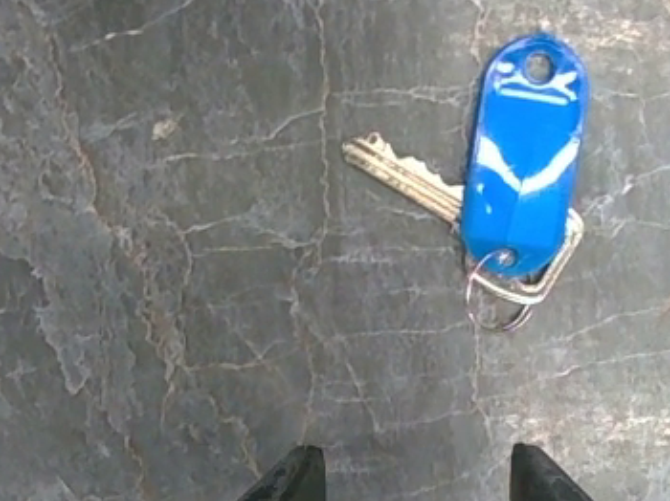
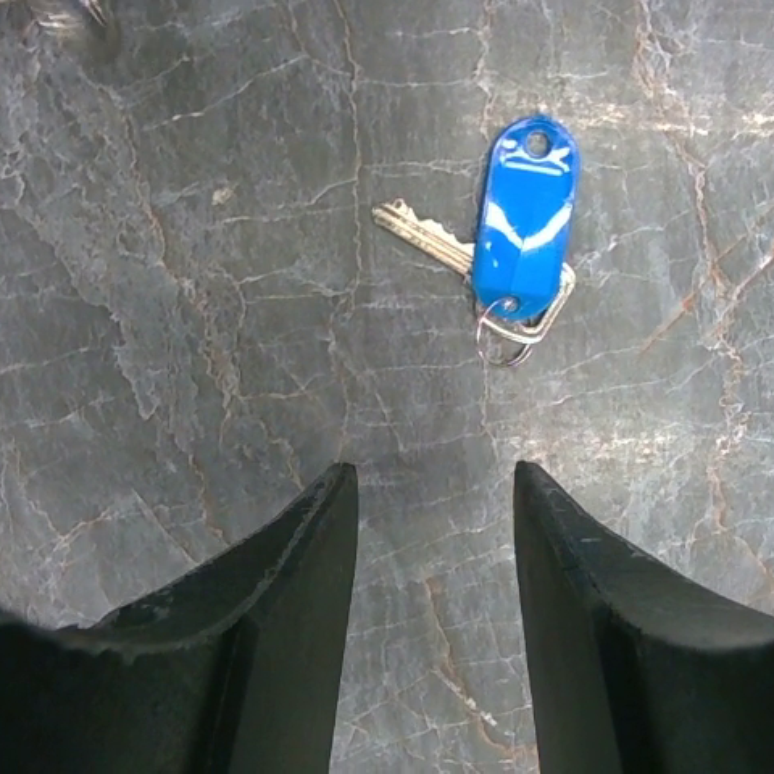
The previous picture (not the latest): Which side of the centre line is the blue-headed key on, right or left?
Right
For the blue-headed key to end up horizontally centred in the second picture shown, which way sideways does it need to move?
Left
